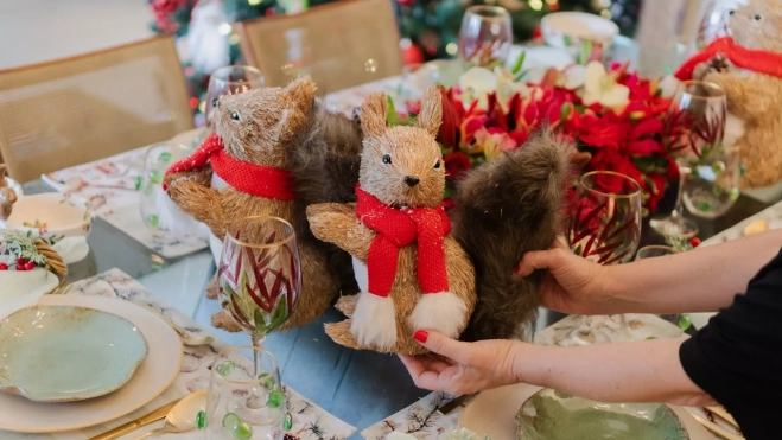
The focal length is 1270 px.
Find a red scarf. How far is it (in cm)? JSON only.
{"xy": [237, 171], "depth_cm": 139.3}
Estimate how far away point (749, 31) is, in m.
1.944
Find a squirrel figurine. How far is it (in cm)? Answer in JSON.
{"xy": [437, 242], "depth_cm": 131.0}
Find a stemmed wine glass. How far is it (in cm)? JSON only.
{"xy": [604, 229], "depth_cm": 149.4}
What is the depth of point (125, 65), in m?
1.957
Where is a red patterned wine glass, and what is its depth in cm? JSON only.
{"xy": [259, 274], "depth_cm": 128.4}
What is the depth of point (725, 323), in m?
1.177
